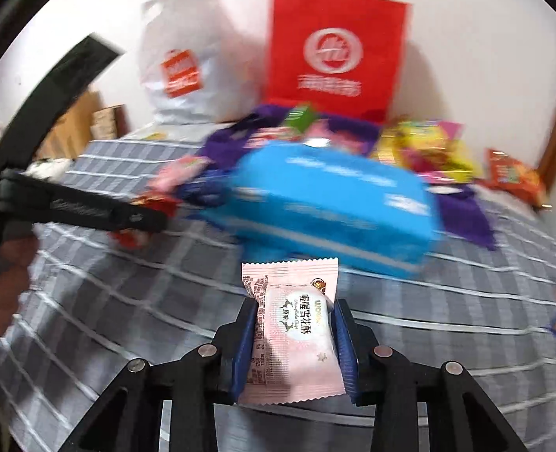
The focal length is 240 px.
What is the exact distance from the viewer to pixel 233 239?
20.7 centimetres

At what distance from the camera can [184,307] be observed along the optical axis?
0.508ft

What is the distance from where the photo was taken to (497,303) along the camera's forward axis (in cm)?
14.8

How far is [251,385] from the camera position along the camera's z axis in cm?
8.6

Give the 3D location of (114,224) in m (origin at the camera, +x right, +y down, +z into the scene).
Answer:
(-0.089, -0.002, 0.110)

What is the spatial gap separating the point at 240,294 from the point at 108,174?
0.300 m

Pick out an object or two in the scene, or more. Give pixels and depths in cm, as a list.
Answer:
- pale pink snack packet (295, 330): 9.6 cm

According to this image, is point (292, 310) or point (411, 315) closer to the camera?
point (292, 310)

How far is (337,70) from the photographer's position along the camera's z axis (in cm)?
33.3

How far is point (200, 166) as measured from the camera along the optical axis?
0.255 metres

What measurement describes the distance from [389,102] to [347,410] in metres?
0.418

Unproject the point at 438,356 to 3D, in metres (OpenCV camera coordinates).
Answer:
(0.112, 0.091, 0.124)

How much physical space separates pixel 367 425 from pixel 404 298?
0.334 feet

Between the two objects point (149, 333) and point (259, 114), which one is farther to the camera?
point (259, 114)

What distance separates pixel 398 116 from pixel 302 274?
47.9 cm

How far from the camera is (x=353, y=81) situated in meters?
0.335

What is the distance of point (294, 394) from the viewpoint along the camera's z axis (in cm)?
8.3
